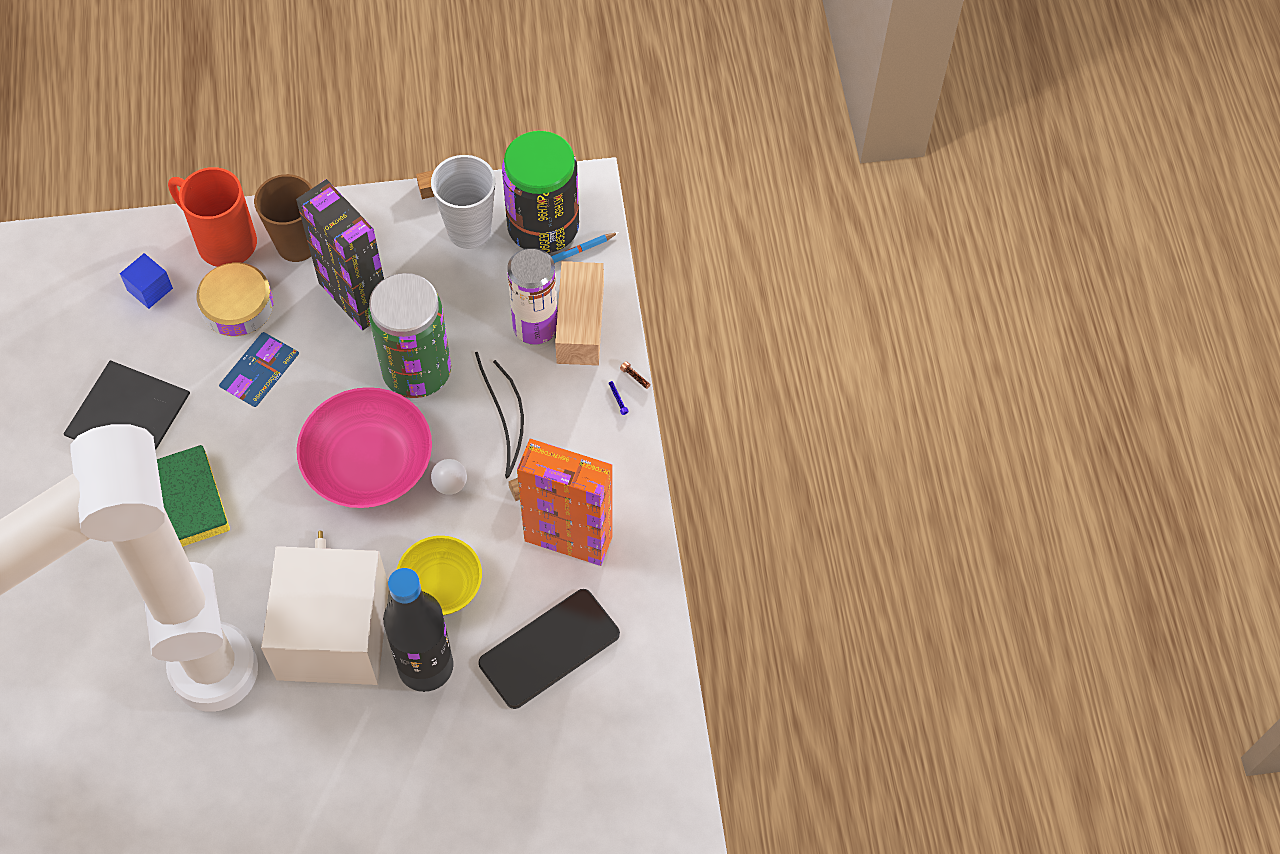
### What's the z-distance of the ball at pixel (x=448, y=476) from the camera? No need to be exact.
Close to 7 ft.

### Point (x=65, y=13) is it farther from camera than the bowl at pixel (x=364, y=447)? Return a boolean.
true

### Distance of the bottle at pixel (x=417, y=633) from the lens? No need to be exact.
Approximately 6 ft.

### What distance is the box at pixel (x=325, y=615) from the camera at? No need to be exact.
Roughly 6 ft.

### I need to know: is point (x=246, y=184) over 6 ft from the camera? Return a boolean.
true

### Let me know the depth of point (x=945, y=631). No need to be exact.
The depth is 10 ft.

### Estimate the distance that separates the bottle at pixel (x=417, y=633) and point (x=666, y=131). No need to be exact.
The distance is about 6 ft.

### point (x=612, y=18) or point (x=681, y=534) nearer to camera
It's point (x=681, y=534).

